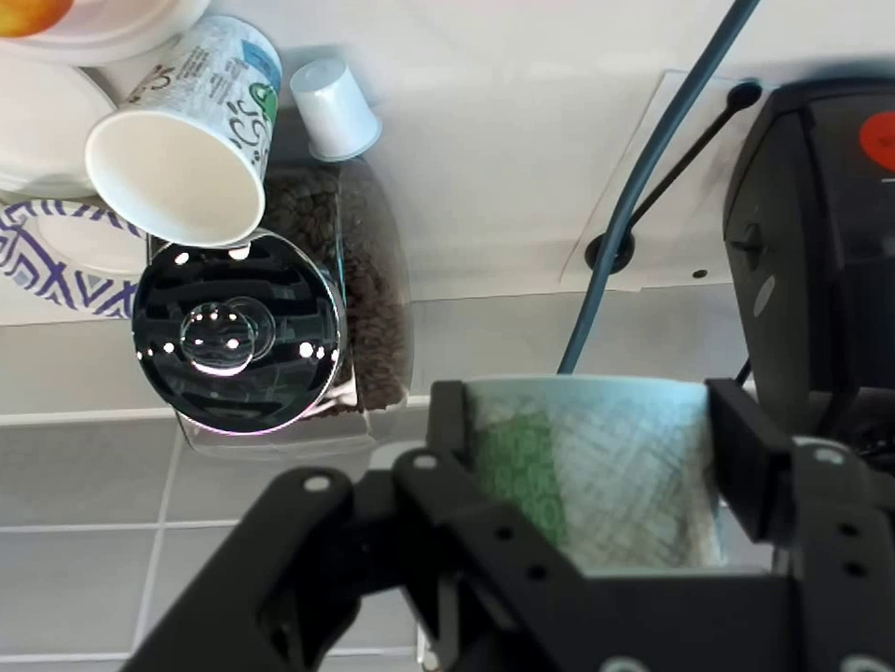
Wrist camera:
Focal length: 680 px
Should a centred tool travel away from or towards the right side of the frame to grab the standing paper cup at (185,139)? Away from.
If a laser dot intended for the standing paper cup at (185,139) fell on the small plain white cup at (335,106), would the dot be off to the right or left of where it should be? Right.
